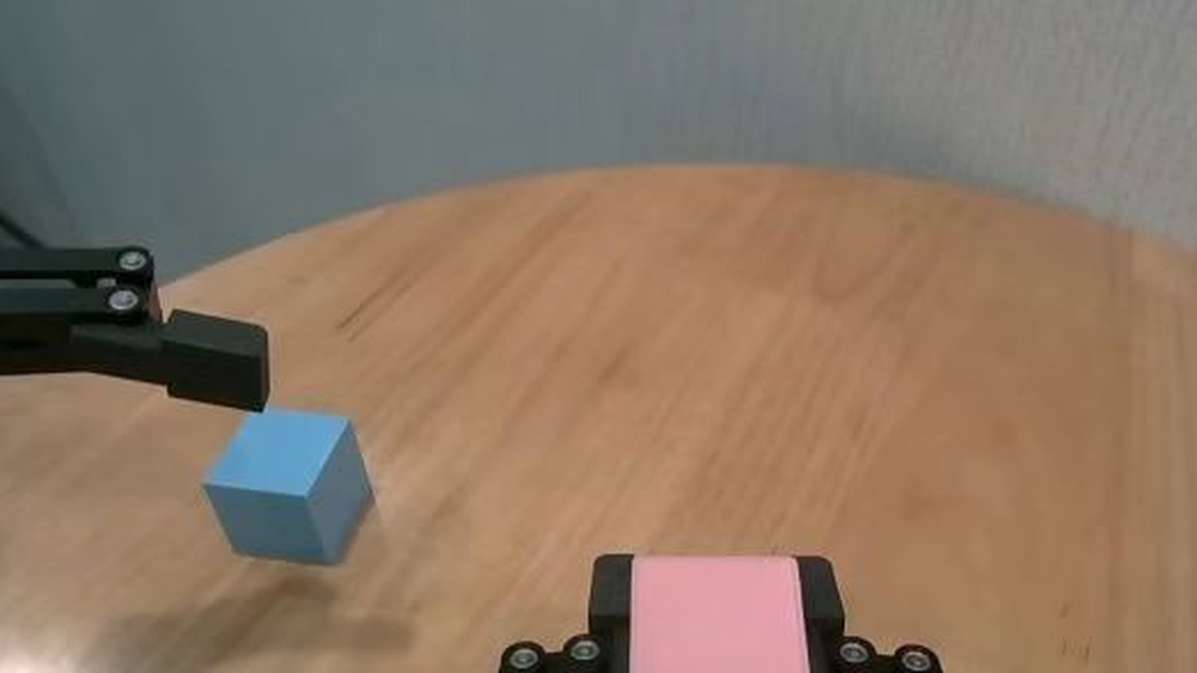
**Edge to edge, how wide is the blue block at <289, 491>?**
~4.6 centimeters

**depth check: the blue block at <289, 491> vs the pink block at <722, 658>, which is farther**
The blue block

